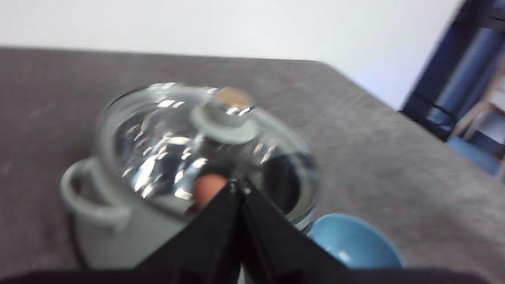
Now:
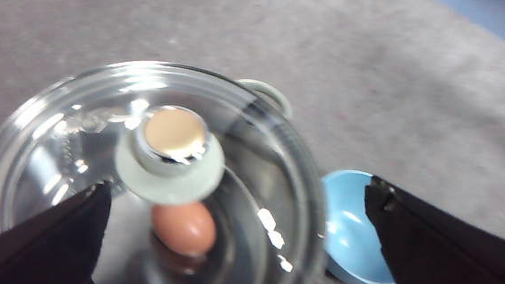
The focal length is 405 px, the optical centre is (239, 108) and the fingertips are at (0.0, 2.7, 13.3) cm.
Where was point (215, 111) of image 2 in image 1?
[261, 138]
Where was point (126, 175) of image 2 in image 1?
[198, 119]
